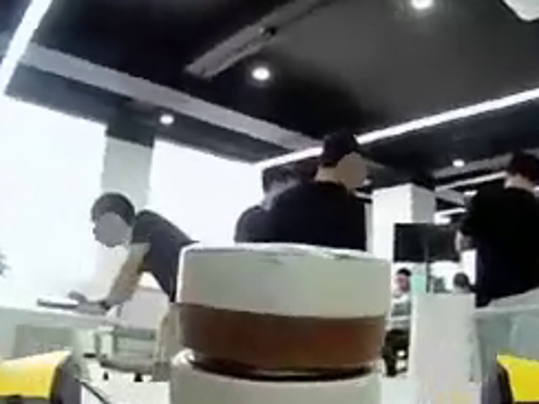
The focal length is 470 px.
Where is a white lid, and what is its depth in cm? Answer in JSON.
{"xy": [252, 279], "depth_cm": 10.9}
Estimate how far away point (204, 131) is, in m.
5.260
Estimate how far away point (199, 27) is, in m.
3.462
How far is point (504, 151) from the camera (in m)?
5.182
